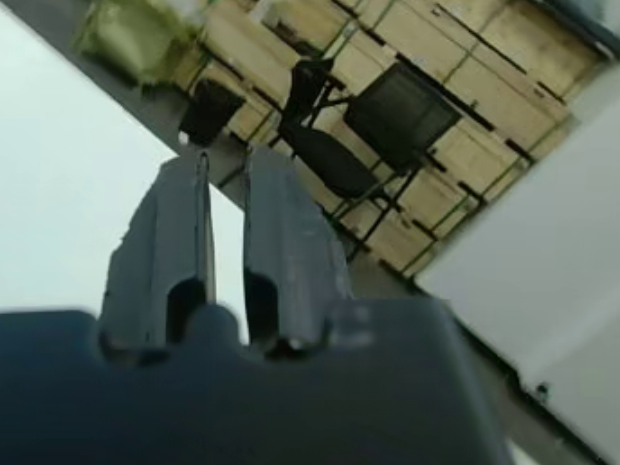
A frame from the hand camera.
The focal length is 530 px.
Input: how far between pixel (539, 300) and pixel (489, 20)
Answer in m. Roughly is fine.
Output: Roughly 1.4 m
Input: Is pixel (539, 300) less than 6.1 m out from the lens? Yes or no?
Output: Yes
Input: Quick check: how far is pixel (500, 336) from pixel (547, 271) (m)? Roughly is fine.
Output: Roughly 0.4 m
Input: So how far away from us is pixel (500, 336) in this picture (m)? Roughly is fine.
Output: Roughly 3.0 m
